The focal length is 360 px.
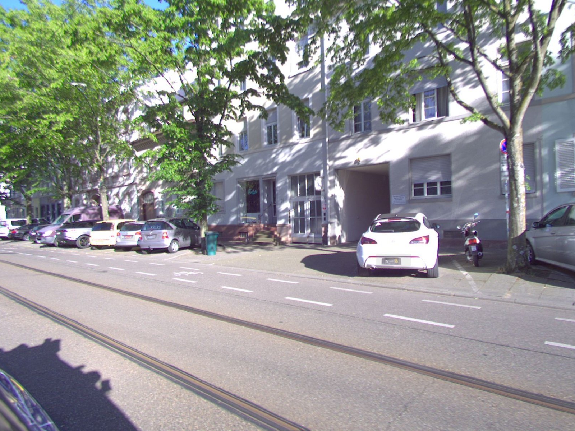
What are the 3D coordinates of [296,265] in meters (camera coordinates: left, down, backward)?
(-0.29, 1.53, -11.31)

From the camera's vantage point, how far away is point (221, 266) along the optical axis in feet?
39.5

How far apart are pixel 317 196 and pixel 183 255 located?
673 cm

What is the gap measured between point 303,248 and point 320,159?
4.15 m

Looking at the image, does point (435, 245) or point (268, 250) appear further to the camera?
point (268, 250)

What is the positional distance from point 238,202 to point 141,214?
12.1 meters

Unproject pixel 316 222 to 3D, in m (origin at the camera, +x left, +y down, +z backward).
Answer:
(-1.69, 0.37, -20.49)

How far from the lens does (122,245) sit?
57.9 ft

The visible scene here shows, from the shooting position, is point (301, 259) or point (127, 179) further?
point (127, 179)

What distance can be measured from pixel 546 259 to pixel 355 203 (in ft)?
33.8

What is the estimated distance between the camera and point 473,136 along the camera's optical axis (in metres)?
12.4

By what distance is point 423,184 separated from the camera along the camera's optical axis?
14.3m

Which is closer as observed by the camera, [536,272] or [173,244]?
[536,272]

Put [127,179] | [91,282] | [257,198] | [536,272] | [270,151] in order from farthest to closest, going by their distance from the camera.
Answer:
[127,179] → [257,198] → [270,151] → [91,282] → [536,272]

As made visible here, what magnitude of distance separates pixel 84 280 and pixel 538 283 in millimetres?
10442

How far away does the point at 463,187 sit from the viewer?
1265 centimetres

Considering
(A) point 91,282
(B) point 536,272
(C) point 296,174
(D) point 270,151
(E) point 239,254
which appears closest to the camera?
(B) point 536,272

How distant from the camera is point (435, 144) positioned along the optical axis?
13320 millimetres

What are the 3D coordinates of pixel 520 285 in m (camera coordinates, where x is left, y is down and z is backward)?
(-4.56, 1.33, -6.83)

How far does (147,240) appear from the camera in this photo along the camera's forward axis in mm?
16065

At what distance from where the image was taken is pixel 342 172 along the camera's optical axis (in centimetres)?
1730

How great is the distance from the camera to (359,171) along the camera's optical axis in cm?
1781

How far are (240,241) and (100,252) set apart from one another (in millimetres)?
7530
